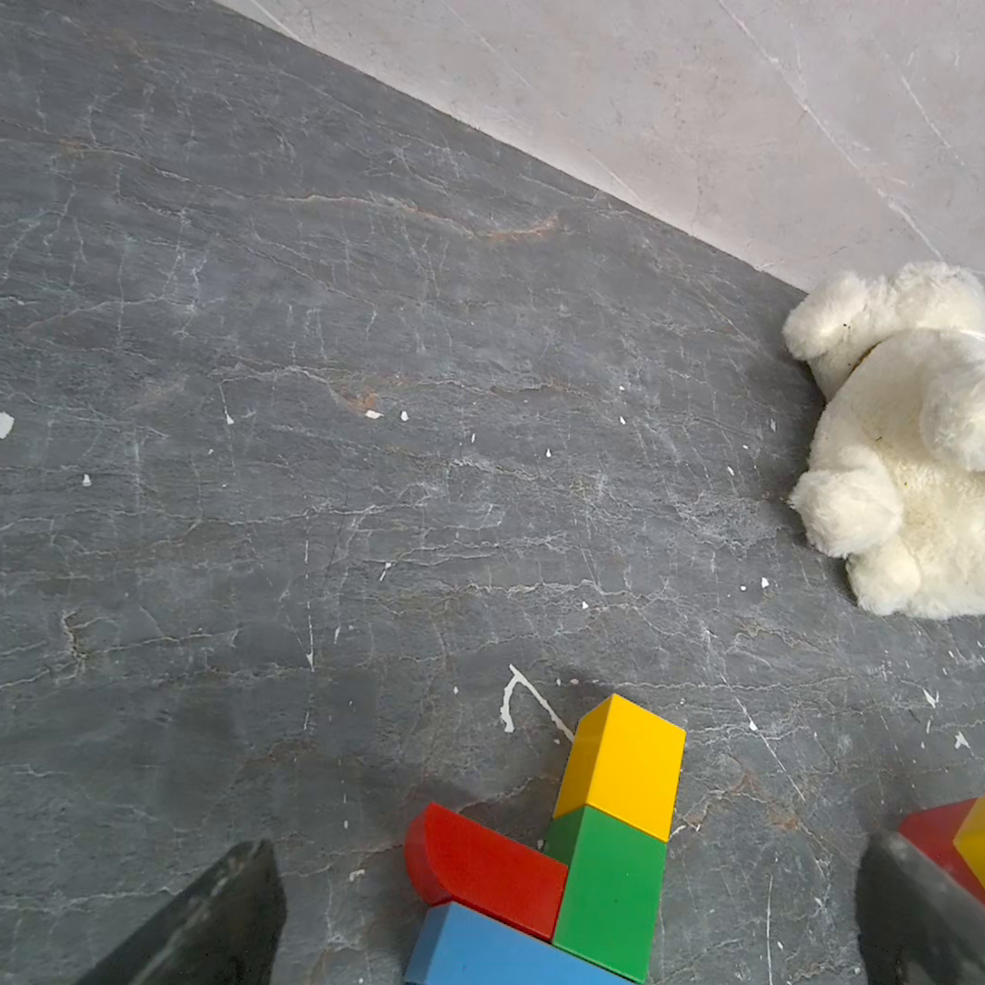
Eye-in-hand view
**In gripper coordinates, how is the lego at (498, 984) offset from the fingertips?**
Left by 1.9 cm, down by 9.2 cm, forward by 3.7 cm

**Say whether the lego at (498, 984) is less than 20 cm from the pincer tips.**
Yes

